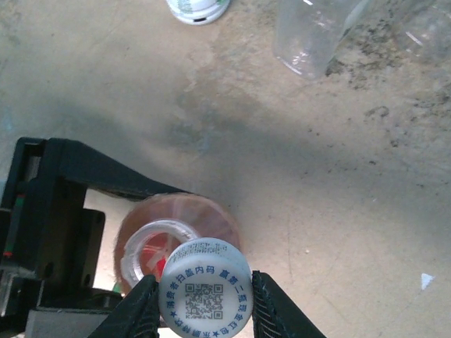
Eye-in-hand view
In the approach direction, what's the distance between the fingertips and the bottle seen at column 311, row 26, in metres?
Around 0.191 m to go.
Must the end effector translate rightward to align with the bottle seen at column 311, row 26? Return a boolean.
True
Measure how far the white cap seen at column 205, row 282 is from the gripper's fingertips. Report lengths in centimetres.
About 0.8 cm straight-line.
